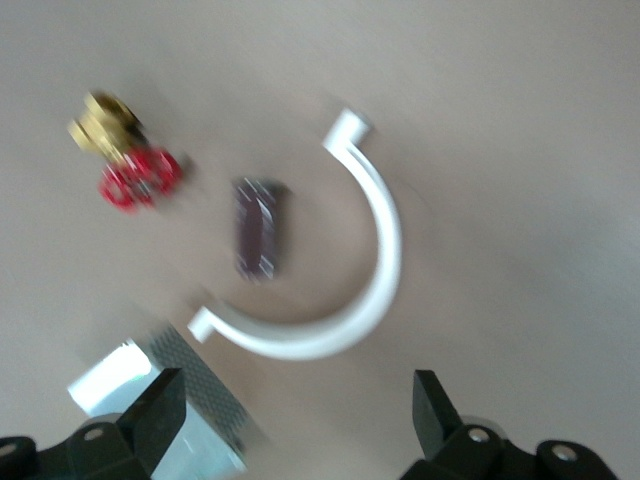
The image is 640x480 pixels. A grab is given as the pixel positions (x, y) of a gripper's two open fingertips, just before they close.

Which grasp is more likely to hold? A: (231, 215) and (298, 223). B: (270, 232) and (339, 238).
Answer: A

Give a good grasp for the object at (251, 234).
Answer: [[234, 222], [295, 230]]

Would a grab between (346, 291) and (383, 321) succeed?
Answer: Yes

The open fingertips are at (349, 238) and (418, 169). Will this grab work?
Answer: Yes

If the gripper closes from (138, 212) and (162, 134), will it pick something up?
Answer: Yes

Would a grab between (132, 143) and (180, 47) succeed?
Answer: No

